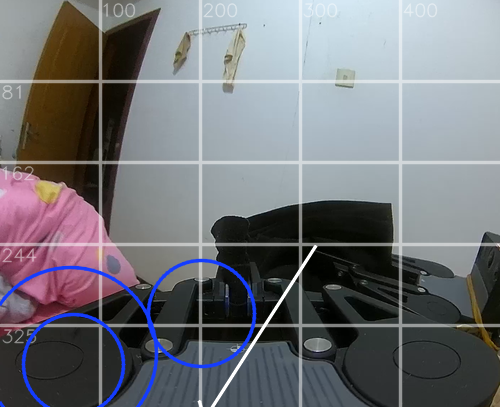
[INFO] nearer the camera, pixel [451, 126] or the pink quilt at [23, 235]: The pink quilt at [23, 235].
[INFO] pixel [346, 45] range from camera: 1.016m.
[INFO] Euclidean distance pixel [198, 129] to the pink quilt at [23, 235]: 1.129m.
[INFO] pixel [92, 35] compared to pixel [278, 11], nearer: Pixel [278, 11].
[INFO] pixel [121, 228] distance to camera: 1.782m.
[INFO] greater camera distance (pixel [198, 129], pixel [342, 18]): Pixel [198, 129].
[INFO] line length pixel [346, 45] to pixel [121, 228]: 1.810m.
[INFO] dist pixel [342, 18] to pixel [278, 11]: 0.356m.
